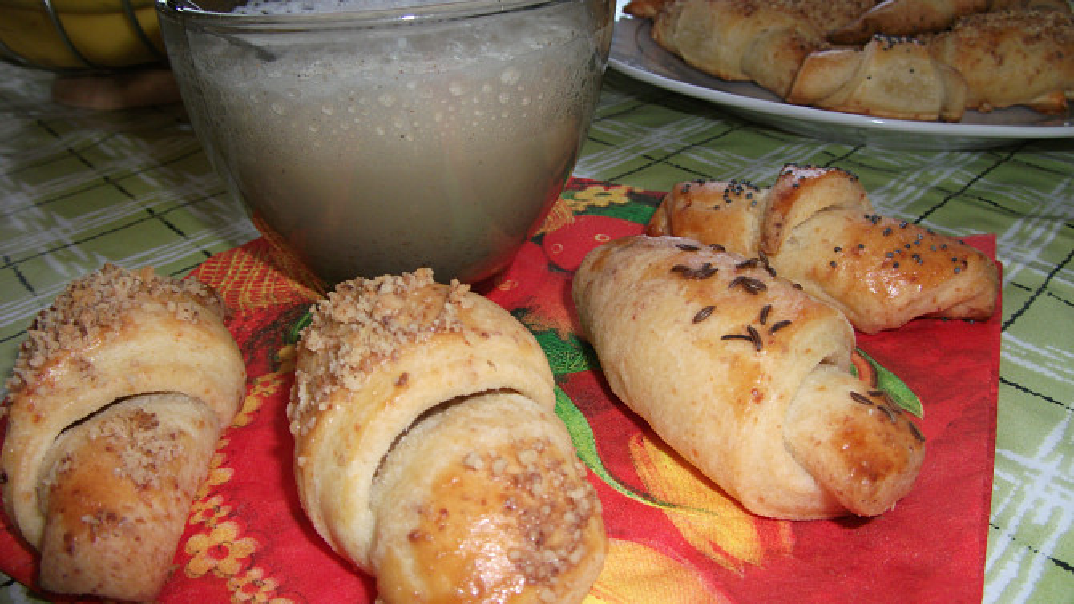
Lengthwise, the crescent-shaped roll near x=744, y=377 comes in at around 98 millimetres.
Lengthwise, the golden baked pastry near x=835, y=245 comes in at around 104 millimetres.
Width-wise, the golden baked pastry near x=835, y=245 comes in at 37 millimetres.
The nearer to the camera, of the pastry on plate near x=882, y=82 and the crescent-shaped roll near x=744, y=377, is the crescent-shaped roll.
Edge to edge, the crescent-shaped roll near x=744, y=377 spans 50 millimetres.
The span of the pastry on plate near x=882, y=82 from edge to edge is 33 millimetres.
